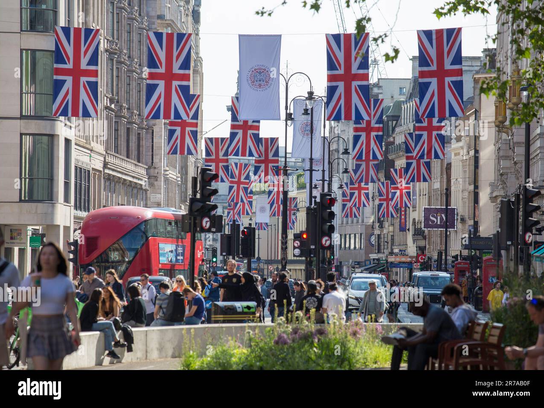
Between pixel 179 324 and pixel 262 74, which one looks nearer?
pixel 179 324

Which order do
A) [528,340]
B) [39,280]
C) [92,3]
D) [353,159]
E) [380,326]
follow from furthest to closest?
[92,3] > [353,159] > [380,326] > [528,340] > [39,280]

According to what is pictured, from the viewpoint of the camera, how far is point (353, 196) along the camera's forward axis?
55.1 meters

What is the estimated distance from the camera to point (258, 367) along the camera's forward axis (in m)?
13.8

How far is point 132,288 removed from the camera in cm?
1922

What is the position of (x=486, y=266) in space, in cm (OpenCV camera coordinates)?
(920, 268, 4326)

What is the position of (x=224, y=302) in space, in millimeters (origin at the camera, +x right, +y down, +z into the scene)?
(-931, 1925, 19689)

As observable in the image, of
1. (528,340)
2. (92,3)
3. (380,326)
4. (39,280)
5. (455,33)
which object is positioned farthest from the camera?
(92,3)

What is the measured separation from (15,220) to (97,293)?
25.3 metres

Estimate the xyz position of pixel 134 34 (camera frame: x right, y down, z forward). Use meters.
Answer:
(-9.38, -11.55, 68.96)

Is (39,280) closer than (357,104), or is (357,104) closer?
(39,280)

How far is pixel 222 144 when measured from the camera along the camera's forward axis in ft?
150

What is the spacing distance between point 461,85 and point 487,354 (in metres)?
16.4

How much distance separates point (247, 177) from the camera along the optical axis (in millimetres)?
48877

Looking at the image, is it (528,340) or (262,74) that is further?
(262,74)

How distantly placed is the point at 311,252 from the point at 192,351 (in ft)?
67.1

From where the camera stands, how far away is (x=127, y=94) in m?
67.6

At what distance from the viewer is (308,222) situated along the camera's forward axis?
30.6m

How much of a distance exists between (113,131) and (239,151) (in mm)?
28471

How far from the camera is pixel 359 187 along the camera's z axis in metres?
54.7

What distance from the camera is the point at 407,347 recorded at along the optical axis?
12.7m

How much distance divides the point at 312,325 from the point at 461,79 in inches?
559
